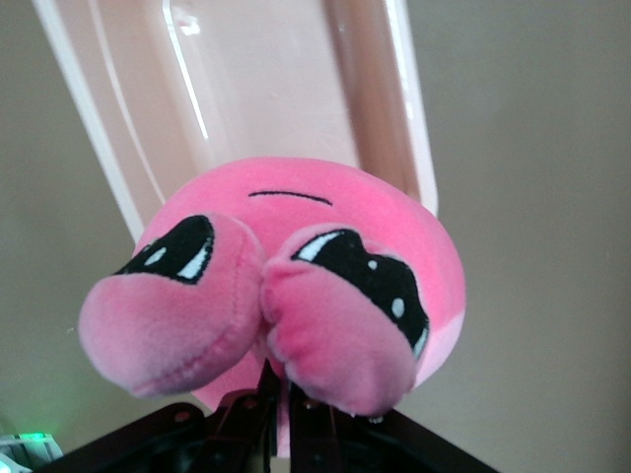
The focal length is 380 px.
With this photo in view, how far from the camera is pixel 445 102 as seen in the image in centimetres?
39.0

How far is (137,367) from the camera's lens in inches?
3.58

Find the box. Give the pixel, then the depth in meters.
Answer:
(297, 89), 0.388 meters

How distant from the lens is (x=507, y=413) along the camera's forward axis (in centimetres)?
50.8

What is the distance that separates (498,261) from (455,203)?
9.0 cm

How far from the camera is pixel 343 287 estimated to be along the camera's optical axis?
4.11 inches

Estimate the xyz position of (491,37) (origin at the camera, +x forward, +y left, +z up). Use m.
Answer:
(0.370, -0.170, 0.196)

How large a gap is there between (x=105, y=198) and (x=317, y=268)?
1.356ft

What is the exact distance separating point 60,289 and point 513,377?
58.9 centimetres

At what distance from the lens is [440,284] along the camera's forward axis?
167 millimetres

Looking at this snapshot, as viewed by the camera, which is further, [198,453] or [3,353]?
[3,353]

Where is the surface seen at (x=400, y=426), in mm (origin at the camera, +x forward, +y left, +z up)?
(105, -23, -52)

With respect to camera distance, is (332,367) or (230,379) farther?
(230,379)

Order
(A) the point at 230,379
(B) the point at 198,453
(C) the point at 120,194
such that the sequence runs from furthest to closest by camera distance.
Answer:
1. (C) the point at 120,194
2. (A) the point at 230,379
3. (B) the point at 198,453

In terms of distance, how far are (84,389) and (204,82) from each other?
445 millimetres

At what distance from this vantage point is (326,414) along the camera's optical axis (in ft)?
0.372

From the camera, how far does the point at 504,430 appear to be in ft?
1.697

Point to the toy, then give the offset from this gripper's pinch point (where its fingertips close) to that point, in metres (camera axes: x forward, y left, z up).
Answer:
[297, 286], offset (-0.060, -0.005, 0.047)

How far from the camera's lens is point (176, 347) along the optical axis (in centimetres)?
9.3
